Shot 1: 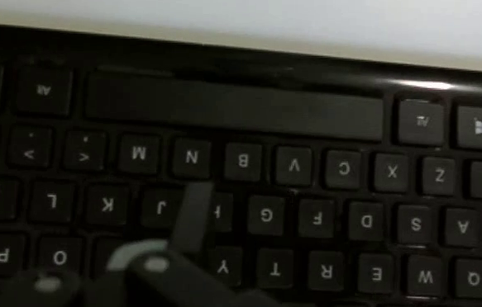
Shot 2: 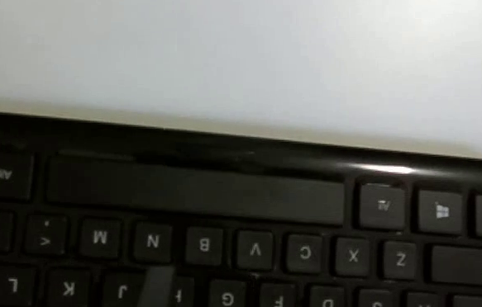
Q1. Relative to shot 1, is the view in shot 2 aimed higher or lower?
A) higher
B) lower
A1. A)

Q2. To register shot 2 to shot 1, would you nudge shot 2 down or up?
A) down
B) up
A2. B)

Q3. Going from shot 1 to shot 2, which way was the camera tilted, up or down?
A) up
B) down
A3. A)

